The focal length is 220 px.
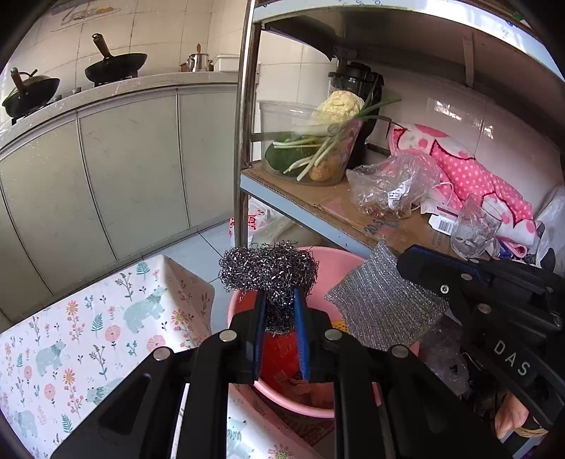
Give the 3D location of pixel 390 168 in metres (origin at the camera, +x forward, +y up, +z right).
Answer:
(0.316, 0.119, 0.182)

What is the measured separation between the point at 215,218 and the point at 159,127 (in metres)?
0.571

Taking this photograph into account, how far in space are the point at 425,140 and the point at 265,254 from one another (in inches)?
21.18

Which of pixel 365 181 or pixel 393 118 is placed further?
pixel 393 118

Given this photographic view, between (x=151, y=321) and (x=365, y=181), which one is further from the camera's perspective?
(x=365, y=181)

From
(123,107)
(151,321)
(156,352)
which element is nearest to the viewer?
(156,352)

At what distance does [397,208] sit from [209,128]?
81.6 cm

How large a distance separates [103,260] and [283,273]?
3.176 feet

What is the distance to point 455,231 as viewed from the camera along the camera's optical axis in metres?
0.280

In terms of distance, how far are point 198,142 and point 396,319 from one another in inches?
36.63

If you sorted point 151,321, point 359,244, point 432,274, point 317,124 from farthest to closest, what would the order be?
1. point 317,124
2. point 359,244
3. point 151,321
4. point 432,274

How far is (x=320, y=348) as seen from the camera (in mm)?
75

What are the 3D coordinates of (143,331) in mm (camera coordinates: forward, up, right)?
(188, -99, -148)

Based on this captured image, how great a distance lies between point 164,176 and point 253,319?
0.876 m

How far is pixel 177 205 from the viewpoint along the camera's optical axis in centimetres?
89.5

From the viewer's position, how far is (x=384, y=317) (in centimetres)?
13.2

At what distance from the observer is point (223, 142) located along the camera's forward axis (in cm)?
89.4

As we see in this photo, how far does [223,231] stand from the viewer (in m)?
1.130

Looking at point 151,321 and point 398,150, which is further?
point 398,150

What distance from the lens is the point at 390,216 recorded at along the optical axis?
12.99 inches

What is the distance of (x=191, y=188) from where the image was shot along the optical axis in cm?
90.5

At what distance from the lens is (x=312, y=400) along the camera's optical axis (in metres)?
0.239

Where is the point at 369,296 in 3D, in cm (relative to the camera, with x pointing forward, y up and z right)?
(15.2, -4.3, 6.7)
